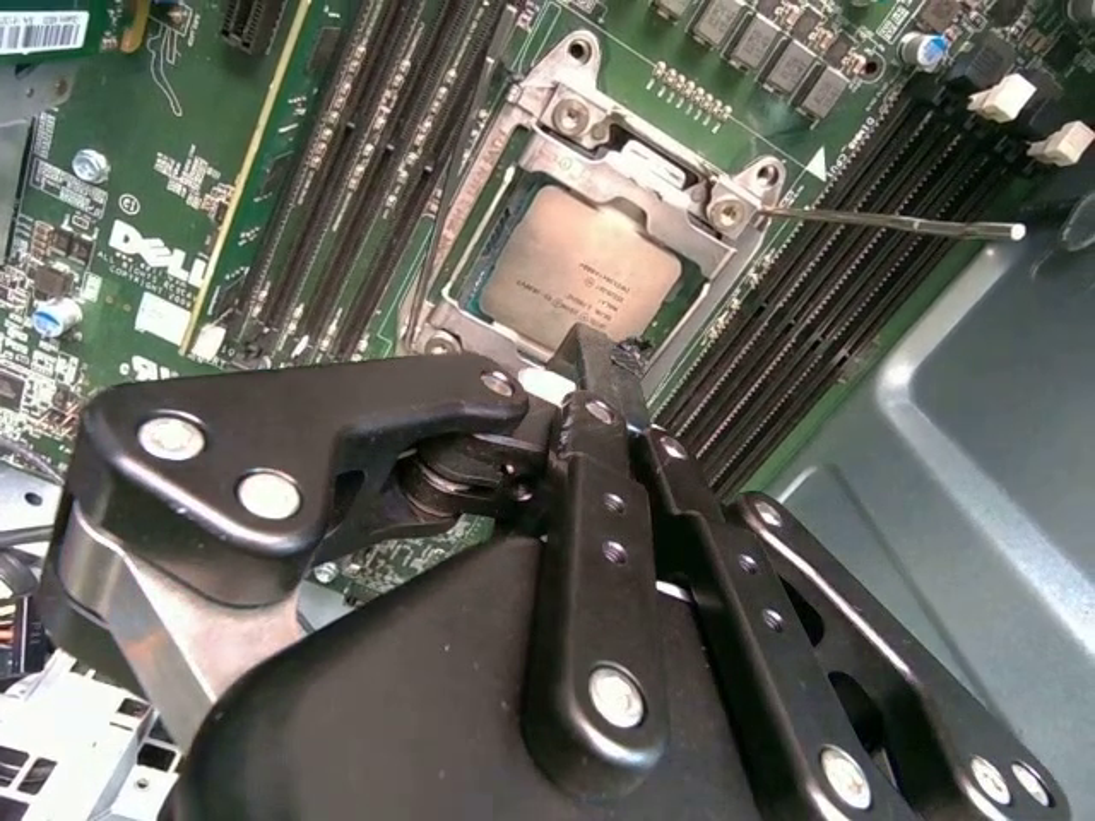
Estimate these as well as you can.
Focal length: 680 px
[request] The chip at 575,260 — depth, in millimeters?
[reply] 174 mm
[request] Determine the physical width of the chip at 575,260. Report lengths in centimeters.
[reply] 4.4 cm
